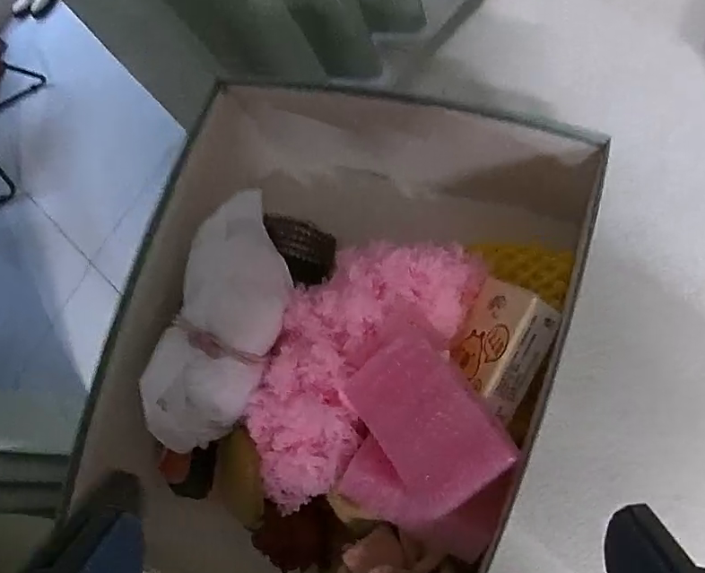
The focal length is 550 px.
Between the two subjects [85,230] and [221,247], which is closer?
[221,247]

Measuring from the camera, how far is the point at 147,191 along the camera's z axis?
1143 millimetres

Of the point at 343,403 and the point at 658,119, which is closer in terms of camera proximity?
the point at 343,403

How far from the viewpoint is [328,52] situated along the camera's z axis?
0.942m

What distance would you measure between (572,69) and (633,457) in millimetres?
253

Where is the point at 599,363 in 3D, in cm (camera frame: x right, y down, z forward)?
(13.6, 4.0, 28.0)

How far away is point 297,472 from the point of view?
0.805 ft

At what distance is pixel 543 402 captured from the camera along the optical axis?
19.4 cm

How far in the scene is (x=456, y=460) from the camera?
0.199 meters

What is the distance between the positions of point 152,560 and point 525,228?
0.302 m

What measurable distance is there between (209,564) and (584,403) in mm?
237

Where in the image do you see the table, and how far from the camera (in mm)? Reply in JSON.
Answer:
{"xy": [701, 245], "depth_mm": 281}

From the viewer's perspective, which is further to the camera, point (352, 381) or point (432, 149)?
point (432, 149)

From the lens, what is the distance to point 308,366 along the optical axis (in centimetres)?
24.5

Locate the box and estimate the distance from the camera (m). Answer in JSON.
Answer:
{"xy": [387, 124], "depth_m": 0.273}

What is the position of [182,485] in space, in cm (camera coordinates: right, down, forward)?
(-9.6, 10.9, 28.4)

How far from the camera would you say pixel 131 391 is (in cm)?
27.4

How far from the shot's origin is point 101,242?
3.755 ft

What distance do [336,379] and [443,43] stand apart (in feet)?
0.859
